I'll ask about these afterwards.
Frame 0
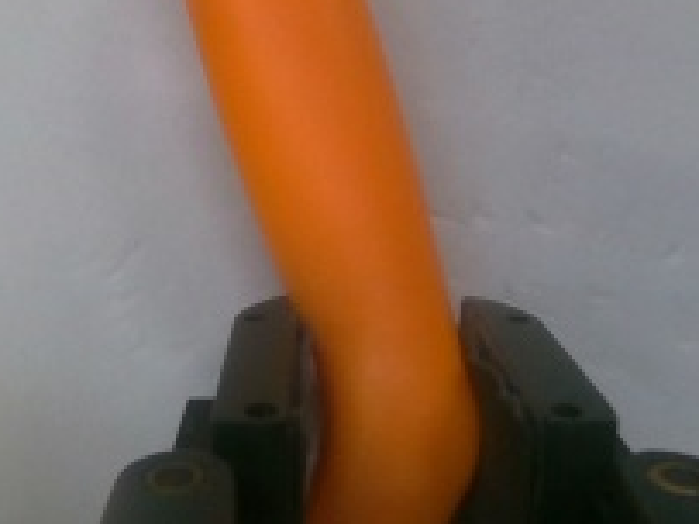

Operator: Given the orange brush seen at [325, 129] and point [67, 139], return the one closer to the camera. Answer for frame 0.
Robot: orange brush seen at [325, 129]
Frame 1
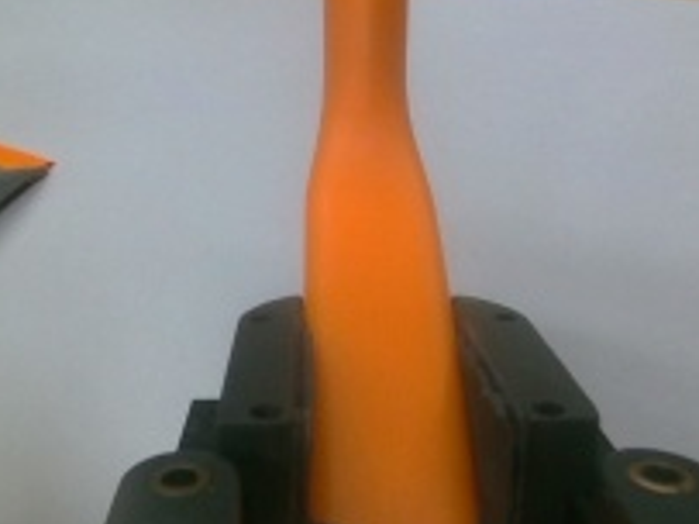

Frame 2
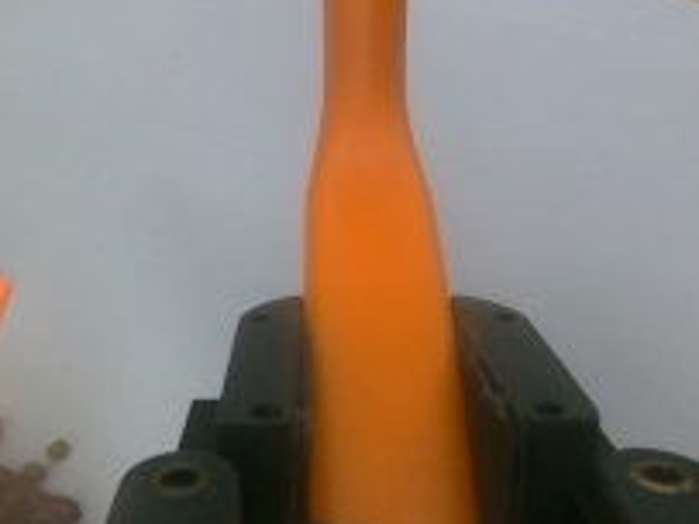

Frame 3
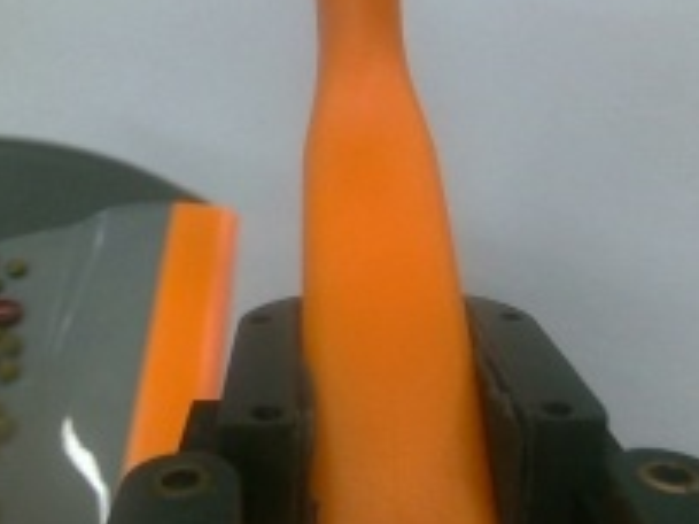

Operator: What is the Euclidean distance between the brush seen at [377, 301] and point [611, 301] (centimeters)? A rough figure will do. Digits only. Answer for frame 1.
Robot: 14
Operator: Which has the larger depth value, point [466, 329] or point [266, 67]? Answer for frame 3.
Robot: point [266, 67]
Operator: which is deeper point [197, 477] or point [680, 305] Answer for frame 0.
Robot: point [680, 305]
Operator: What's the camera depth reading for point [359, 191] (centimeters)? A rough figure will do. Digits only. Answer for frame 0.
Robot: 8
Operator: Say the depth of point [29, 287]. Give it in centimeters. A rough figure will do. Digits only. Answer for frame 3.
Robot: 19
